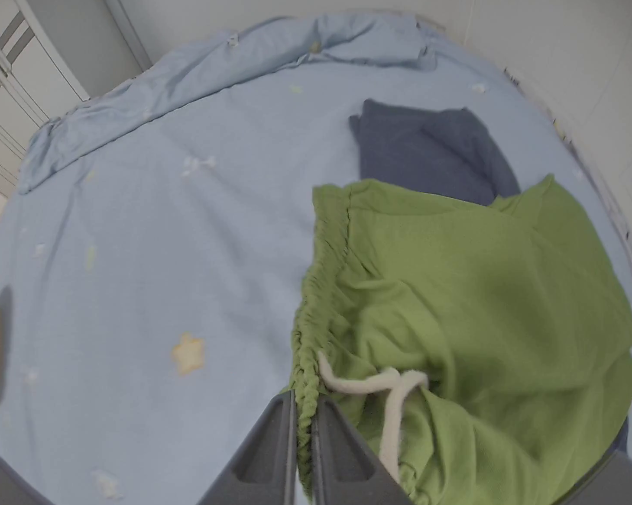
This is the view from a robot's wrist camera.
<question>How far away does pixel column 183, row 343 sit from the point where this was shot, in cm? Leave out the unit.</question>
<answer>17.0</answer>
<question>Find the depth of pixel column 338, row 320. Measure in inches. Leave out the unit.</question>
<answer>5.7</answer>
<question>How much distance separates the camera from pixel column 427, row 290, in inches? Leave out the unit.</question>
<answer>6.4</answer>
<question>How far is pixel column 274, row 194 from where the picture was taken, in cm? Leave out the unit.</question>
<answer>23.6</answer>
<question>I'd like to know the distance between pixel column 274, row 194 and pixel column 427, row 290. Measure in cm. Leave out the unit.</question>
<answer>17.5</answer>
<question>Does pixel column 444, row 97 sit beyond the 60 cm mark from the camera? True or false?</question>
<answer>False.</answer>
